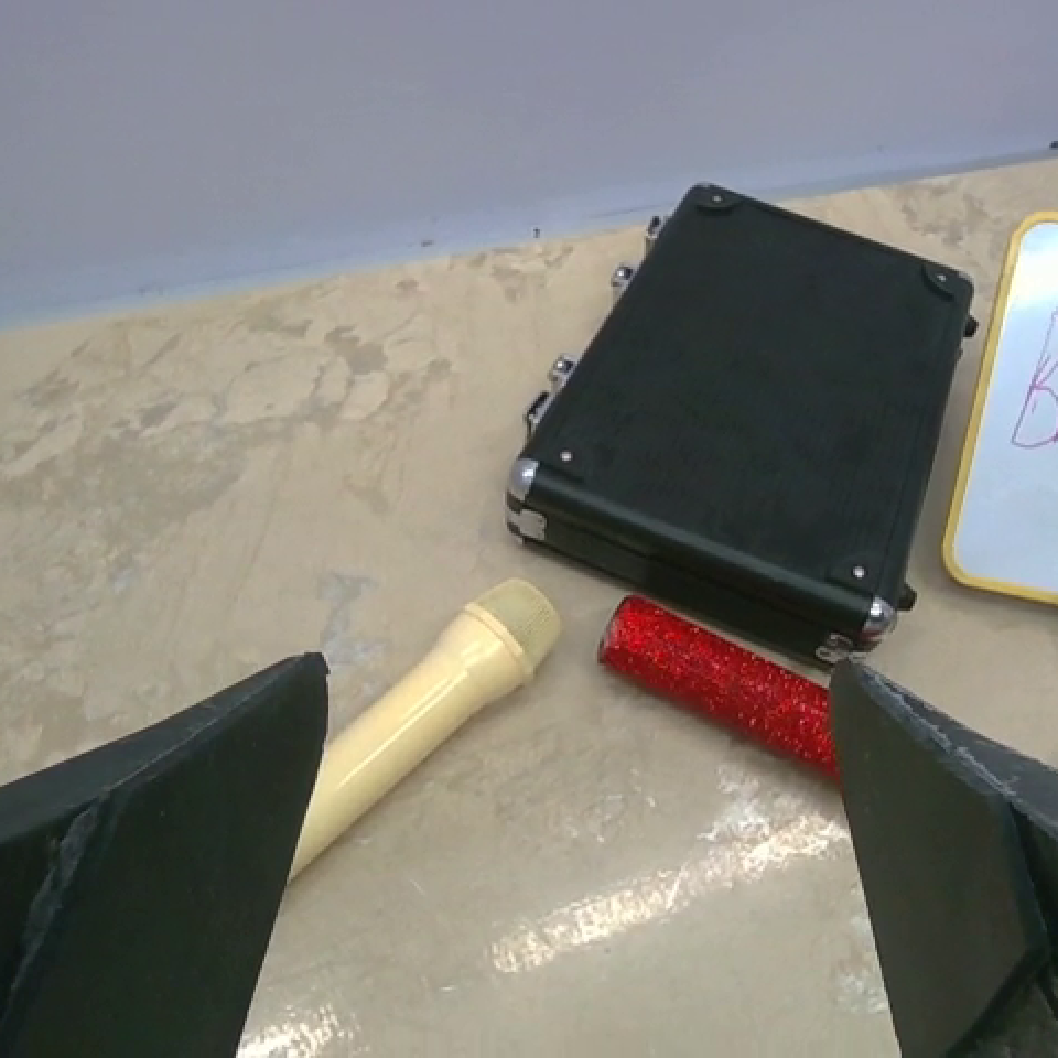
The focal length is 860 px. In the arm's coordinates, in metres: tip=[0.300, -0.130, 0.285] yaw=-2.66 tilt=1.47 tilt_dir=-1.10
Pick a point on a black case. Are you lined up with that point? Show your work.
Black case: pixel (730, 457)
Spot straight below the gripper: (547, 962)
Error right in the picture: about 0.086 m
Error up in the picture: about 0.234 m
Picture right, in the arm's axes = (cos(yaw), sin(yaw)) = (cos(-2.66), sin(-2.66)) = (-0.886, -0.463)
Picture up, in the arm's axes = (-sin(yaw), cos(yaw)) = (0.463, -0.886)
Move = error right * picture right + error up * picture up = 0.086 * (-0.886, -0.463) + 0.234 * (0.463, -0.886) = (0.032, -0.247) m
Target = tip + move = (0.300, -0.130) + (0.032, -0.247) = (0.332, -0.377) m
Length of the move = sqrt(0.032^2 + (-0.247)^2) = 0.249 m
Lined up (within 0.02 m)? 0.249 >= 0.02, so no
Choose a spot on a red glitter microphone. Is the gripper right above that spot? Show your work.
Red glitter microphone: pixel (677, 660)
Spot straight below the gripper: (547, 962)
Error right in the picture: about 0.057 m
Error up in the picture: about 0.128 m
Picture right, in the arm's axes = (cos(yaw), sin(yaw)) = (cos(-2.66), sin(-2.66)) = (-0.886, -0.463)
Picture up, in the arm's axes = (-sin(yaw), cos(yaw)) = (0.463, -0.886)
Move = error right * picture right + error up * picture up = 0.057 * (-0.886, -0.463) + 0.128 * (0.463, -0.886) = (0.009, -0.140) m
Target = tip + move = (0.300, -0.130) + (0.009, -0.140) = (0.309, -0.270) m
Length of the move = sqrt(0.009^2 + (-0.140)^2) = 0.140 m
Lined up (within 0.02 m)? 0.140 >= 0.02, so no
